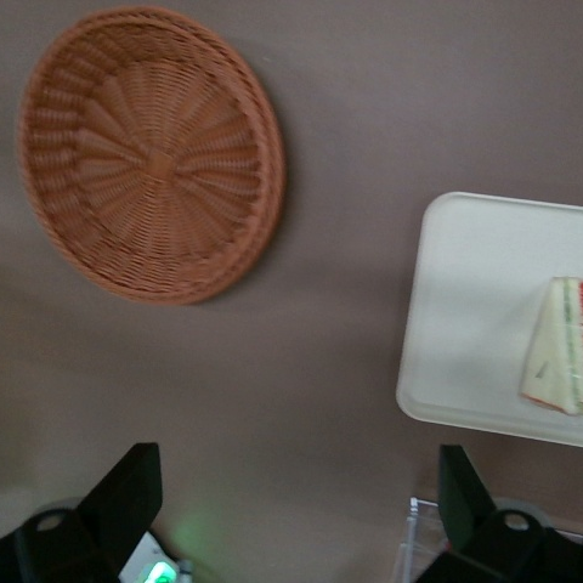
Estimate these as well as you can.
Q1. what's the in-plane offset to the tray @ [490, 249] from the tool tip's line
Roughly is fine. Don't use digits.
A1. Right: eighteen centimetres; up: five centimetres.

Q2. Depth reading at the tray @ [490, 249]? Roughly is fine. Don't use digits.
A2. Fifty centimetres.

